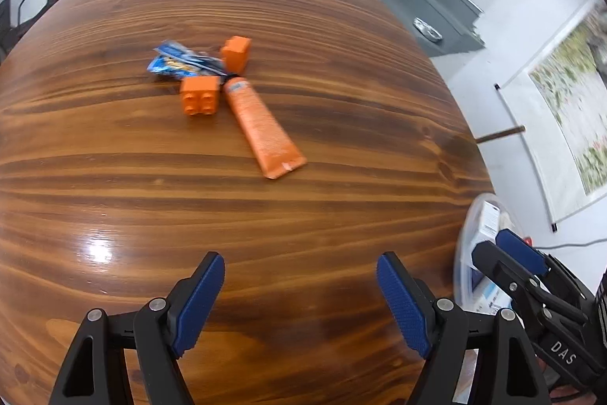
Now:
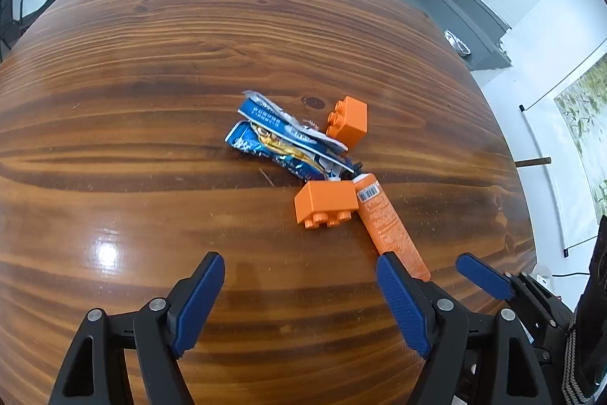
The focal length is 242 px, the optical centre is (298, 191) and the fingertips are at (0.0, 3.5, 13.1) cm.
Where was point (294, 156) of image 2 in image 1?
[185, 69]
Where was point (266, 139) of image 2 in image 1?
[169, 62]
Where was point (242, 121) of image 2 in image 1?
[157, 56]
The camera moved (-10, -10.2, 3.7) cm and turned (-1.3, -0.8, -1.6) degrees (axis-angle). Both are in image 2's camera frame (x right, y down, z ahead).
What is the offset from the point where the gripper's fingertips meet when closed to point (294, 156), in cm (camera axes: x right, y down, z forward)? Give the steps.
In image 1: (185, 69)
Lens distortion: too large to triangulate
Depth by eye ≈ 15.4 cm
Right of the camera = (x - centre x) · depth / focal length = (294 - 298) · 15.4 / 242 = -0.3 cm
Down from the camera = (y - centre y) · depth / focal length = (156 - 191) · 15.4 / 242 = -2.2 cm
Offset = (right, down, depth) - fingertips = (-0.3, -2.2, 15.4) - (0.0, 3.5, 13.1) = (-0.3, -5.7, 2.3) cm
Between the fingers? no
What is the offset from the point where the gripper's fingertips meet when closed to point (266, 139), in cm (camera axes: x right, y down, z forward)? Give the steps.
In image 1: (169, 62)
Lens distortion: too large to triangulate
Depth by eye ≈ 15.1 cm
Right of the camera = (x - centre x) · depth / focal length = (266 - 298) · 15.1 / 242 = -2.0 cm
Down from the camera = (y - centre y) · depth / focal length = (139 - 191) · 15.1 / 242 = -3.2 cm
Offset = (right, down, depth) - fingertips = (-2.0, -3.2, 15.1) - (0.0, 3.5, 13.1) = (-2.0, -6.7, 2.0) cm
Between the fingers? no
